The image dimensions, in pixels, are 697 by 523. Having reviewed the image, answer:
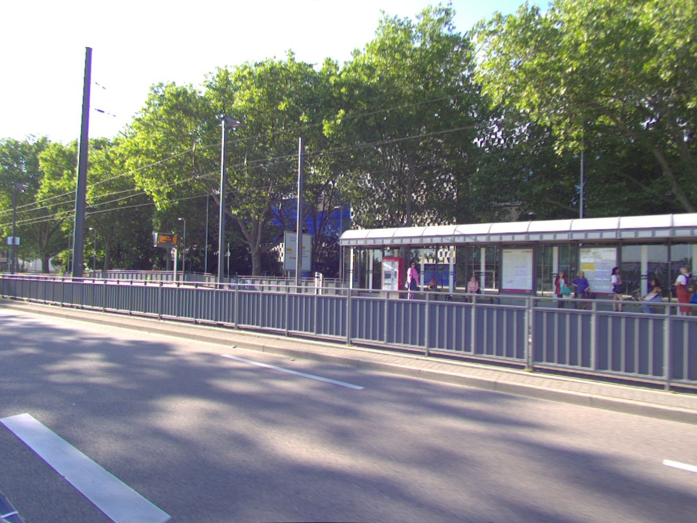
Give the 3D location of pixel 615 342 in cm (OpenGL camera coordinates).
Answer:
(312, -92, -534)

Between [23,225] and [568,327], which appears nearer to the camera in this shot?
[568,327]

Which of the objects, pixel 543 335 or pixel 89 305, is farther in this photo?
pixel 89 305

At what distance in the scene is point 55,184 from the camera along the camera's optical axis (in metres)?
55.3

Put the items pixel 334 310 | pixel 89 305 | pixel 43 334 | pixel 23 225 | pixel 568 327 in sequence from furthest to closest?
1. pixel 23 225
2. pixel 89 305
3. pixel 43 334
4. pixel 334 310
5. pixel 568 327

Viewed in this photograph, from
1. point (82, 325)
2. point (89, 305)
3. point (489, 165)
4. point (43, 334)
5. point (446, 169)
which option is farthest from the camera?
point (446, 169)

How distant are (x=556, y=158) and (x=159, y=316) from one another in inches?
898

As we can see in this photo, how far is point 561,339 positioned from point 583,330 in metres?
0.27

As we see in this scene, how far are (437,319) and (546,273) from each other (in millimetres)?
12766

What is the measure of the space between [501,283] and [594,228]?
13.8 feet

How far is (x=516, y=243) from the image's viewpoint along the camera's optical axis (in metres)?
18.2

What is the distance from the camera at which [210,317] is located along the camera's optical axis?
9.44m

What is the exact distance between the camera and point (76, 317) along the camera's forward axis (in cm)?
1180

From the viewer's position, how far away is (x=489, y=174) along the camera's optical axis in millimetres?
26510

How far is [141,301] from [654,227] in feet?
50.6

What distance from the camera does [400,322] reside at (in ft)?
22.5

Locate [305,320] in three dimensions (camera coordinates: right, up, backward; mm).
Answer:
(-799, -1073, -8011)

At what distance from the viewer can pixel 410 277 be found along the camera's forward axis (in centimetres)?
1906

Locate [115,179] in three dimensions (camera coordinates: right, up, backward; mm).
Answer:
(-24334, 8289, -43805)

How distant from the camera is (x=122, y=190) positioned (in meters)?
44.1

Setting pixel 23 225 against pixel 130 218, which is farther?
pixel 23 225

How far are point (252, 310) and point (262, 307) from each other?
0.31m

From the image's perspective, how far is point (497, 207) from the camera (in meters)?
28.6
